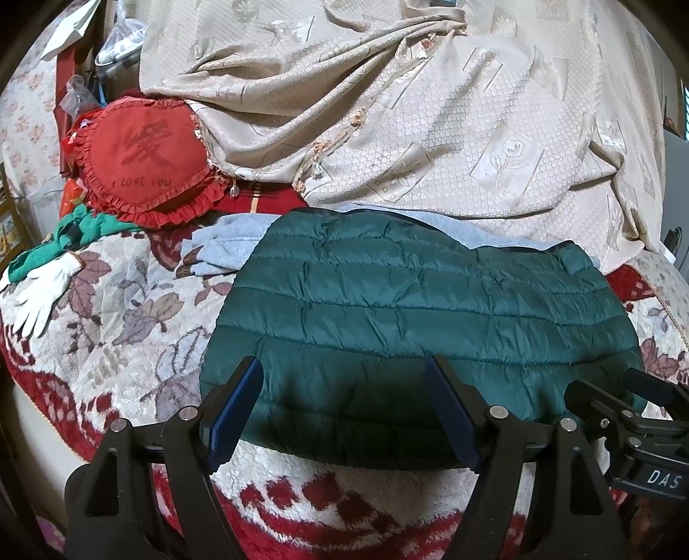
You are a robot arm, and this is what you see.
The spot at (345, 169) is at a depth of 45.3 cm.
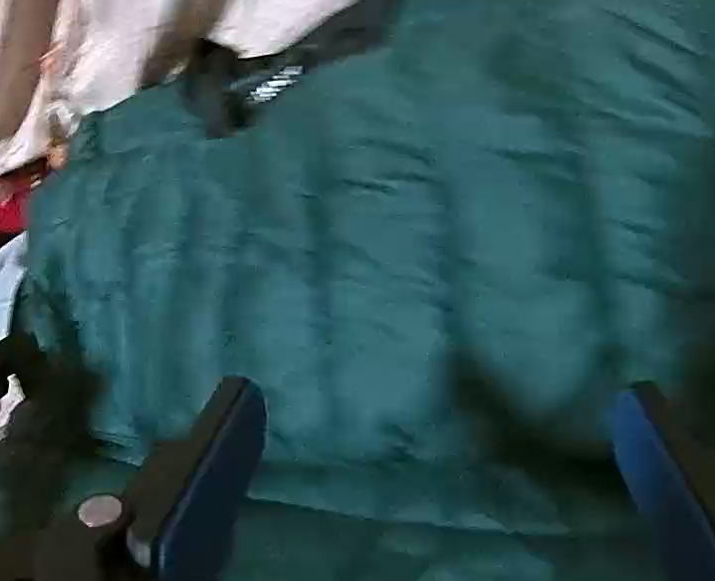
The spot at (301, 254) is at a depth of 26.0 cm.
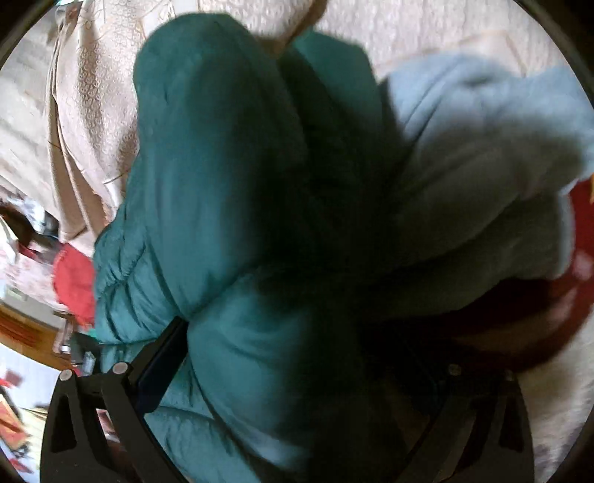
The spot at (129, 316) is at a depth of 12.6 cm.
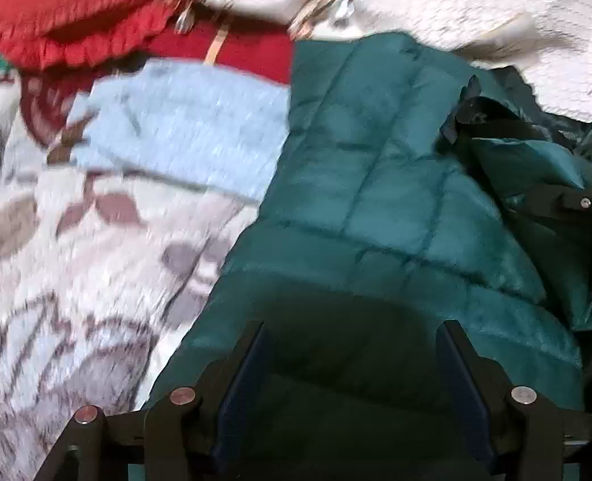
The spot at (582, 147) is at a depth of 24.3 cm.
